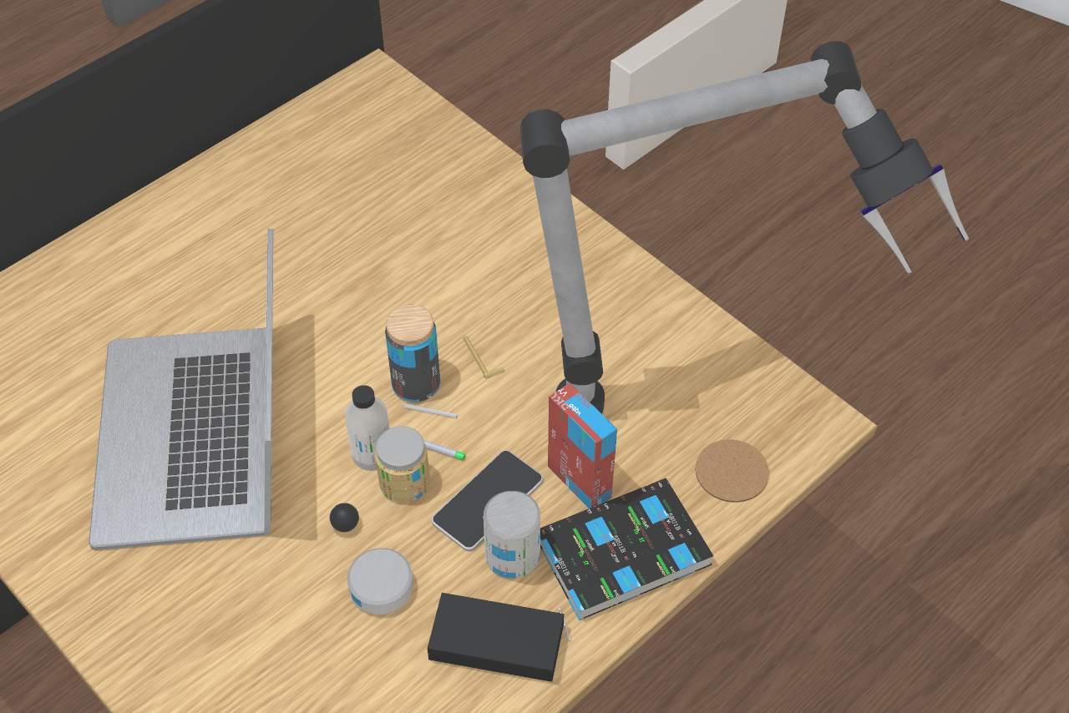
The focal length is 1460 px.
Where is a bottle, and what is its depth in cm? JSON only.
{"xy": [365, 426], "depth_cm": 197.0}
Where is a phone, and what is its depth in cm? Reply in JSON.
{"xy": [476, 493], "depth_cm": 201.9}
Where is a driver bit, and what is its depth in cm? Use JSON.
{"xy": [430, 411], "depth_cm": 210.8}
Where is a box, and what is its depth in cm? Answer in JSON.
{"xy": [581, 446], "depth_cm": 192.0}
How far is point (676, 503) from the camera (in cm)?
199.1
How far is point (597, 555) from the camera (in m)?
1.941
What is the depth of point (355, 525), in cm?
197.5
